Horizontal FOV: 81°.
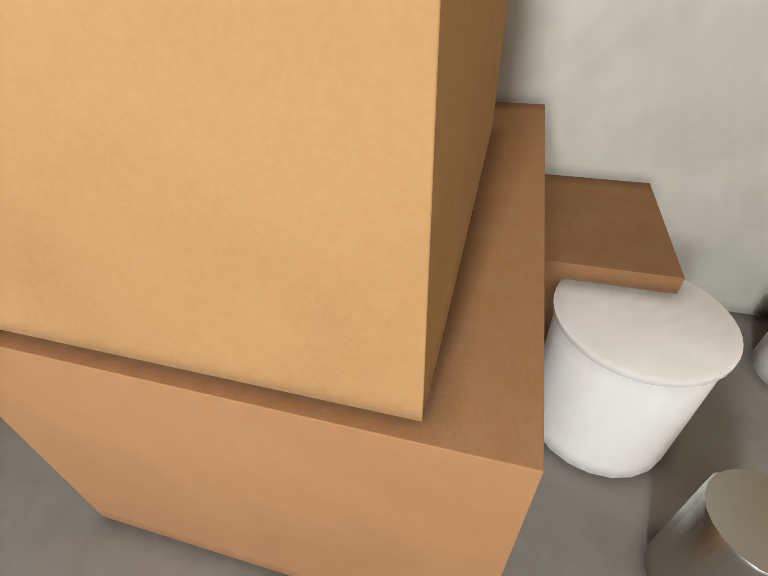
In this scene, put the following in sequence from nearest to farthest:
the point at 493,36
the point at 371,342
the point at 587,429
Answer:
1. the point at 371,342
2. the point at 493,36
3. the point at 587,429

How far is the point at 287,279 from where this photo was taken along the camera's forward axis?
390 mm

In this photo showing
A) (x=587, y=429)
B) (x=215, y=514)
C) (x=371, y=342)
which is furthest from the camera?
(x=587, y=429)

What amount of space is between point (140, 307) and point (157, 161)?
200 mm

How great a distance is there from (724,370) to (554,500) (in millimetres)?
454

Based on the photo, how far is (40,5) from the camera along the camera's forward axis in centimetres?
28.8

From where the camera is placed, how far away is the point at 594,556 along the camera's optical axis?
927mm

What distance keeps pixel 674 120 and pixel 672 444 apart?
82.5 cm

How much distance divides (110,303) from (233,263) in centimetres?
19.6

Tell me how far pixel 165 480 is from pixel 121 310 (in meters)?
0.395

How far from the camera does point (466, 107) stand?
0.432m

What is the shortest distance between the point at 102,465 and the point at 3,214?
52.8 centimetres

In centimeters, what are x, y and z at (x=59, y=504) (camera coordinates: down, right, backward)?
(50.8, -76.1, -104.5)

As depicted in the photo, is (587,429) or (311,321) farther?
(587,429)

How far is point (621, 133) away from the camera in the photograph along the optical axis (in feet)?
3.953

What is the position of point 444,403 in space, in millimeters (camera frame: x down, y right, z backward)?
(128, 67, -494)

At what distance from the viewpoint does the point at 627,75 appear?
1.117 meters

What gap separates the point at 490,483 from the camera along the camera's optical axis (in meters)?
0.470

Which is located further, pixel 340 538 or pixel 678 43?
pixel 678 43

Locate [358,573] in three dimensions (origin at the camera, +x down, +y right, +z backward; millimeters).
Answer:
(503, -45, -785)

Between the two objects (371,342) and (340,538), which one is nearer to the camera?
(371,342)

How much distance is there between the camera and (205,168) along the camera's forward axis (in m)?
0.337

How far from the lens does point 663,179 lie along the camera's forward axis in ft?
4.105
